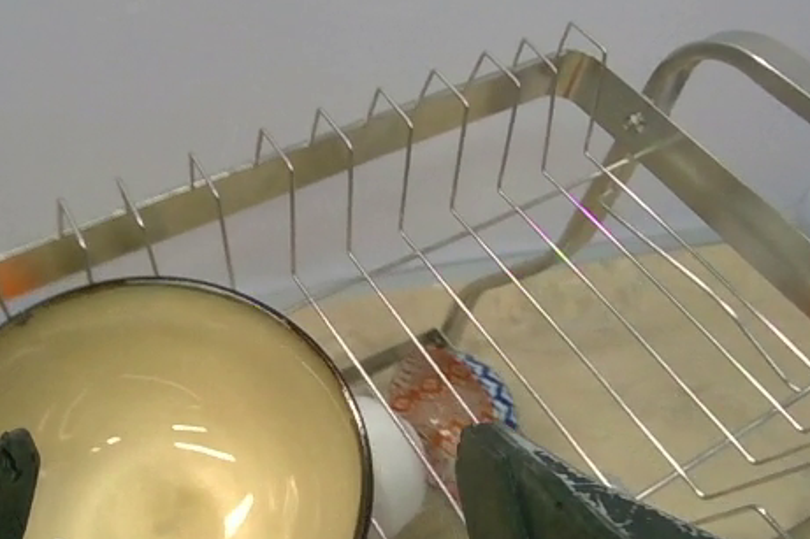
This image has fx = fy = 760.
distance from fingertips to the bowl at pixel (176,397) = 5 in
